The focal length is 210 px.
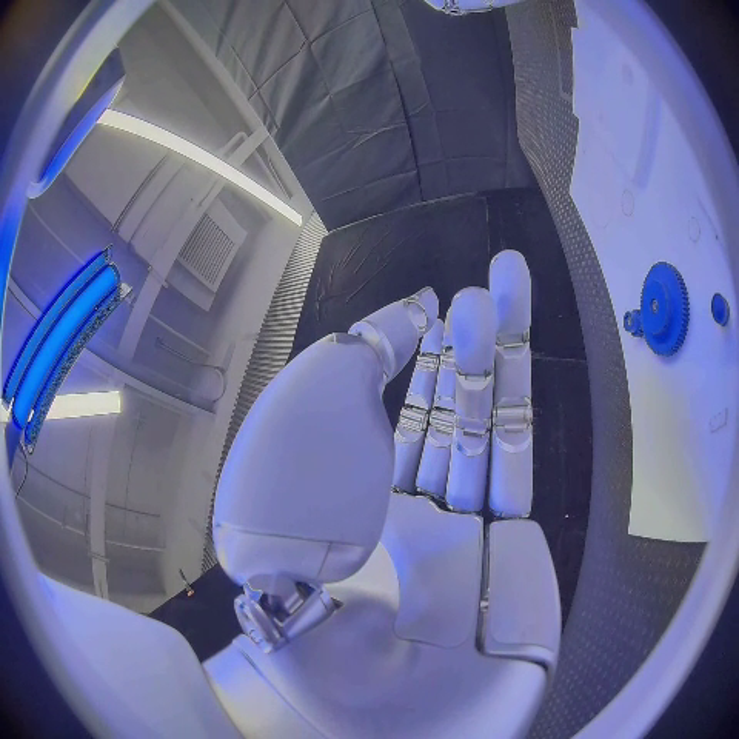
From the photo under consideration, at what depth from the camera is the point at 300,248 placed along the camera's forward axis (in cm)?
145.5

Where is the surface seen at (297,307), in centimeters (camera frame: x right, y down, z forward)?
(-44.8, -30.6, 117.3)

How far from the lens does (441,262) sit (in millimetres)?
845

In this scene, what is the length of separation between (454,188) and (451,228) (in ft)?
0.871

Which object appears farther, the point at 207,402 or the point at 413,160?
the point at 207,402

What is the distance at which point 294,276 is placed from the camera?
1.330 meters

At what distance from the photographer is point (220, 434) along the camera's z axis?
1.121 m

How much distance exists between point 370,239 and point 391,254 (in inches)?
8.43

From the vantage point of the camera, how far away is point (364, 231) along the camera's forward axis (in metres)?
1.164

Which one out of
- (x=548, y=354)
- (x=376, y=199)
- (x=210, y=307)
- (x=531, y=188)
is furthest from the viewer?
(x=210, y=307)

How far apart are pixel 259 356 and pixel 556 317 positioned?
1514mm

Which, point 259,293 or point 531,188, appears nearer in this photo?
point 531,188

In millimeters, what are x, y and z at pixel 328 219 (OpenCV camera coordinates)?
(-311, -851, 1295)

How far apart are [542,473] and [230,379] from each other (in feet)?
5.585

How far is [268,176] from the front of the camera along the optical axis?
201.2 cm

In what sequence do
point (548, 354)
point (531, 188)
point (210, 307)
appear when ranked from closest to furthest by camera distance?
1. point (548, 354)
2. point (531, 188)
3. point (210, 307)

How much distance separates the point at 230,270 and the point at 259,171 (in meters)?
1.259

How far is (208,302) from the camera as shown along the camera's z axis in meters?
1.371

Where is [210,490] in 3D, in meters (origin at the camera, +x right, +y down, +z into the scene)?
(-1.065, 0.623, 1.033)

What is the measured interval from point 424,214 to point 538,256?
0.608 metres

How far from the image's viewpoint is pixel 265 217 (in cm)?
181.3

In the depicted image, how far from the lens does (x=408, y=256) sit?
3.066 ft

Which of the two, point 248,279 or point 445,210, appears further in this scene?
point 248,279
